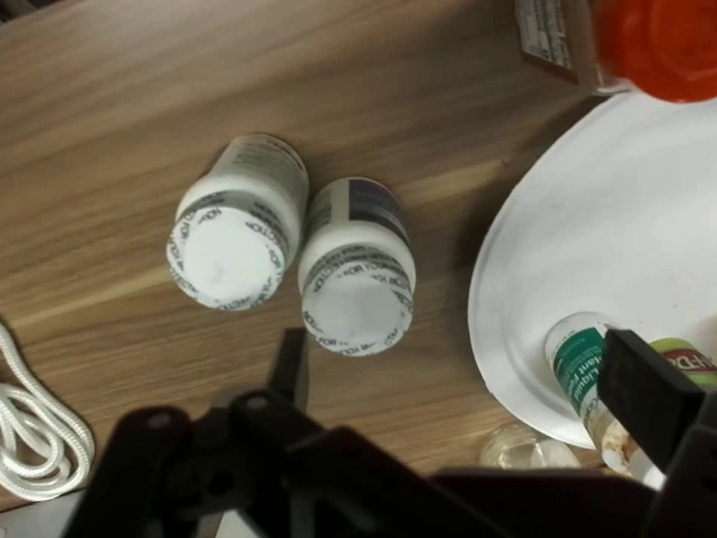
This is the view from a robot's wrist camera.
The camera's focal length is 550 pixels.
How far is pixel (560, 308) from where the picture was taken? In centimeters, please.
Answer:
It's about 29.0 cm away.
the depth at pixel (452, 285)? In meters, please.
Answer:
The depth is 0.284 m.
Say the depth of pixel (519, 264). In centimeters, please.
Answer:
I'd say 26.8 cm.
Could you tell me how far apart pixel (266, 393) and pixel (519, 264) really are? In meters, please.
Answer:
Straight line: 0.182 m.
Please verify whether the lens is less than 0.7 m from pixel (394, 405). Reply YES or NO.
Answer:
YES
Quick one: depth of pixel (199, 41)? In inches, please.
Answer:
Roughly 9.0 in from the viewpoint.
